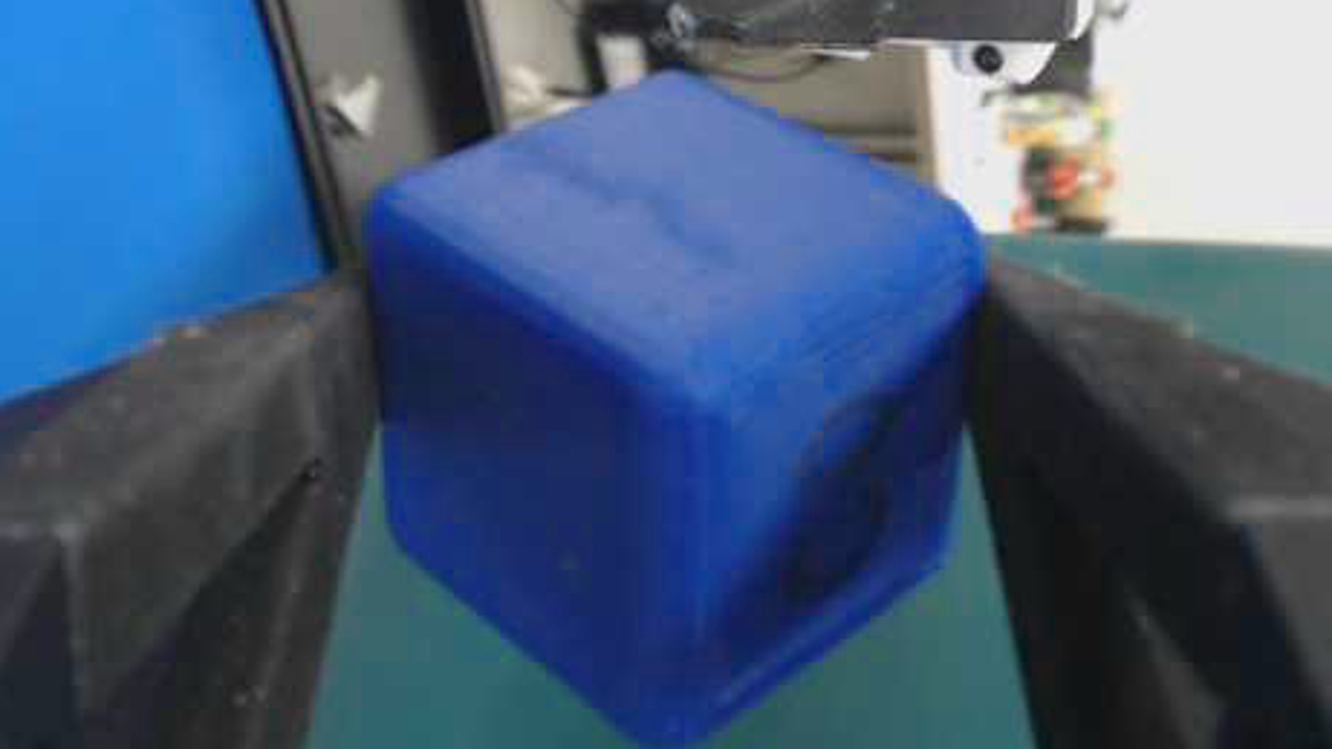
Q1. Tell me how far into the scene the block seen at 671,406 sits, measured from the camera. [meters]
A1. Roughly 0.130 m from the viewpoint.

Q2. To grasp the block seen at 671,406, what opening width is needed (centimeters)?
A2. Somewhere near 5.4 cm.

